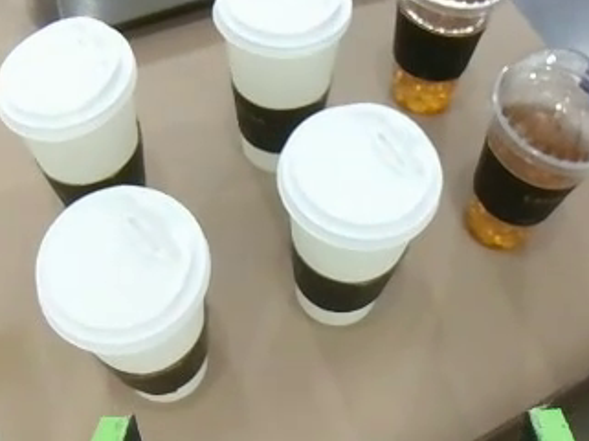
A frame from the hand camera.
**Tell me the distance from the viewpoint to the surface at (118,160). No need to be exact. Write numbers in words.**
Thirty-five centimetres

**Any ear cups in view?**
No

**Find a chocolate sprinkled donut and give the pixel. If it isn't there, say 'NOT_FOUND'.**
NOT_FOUND

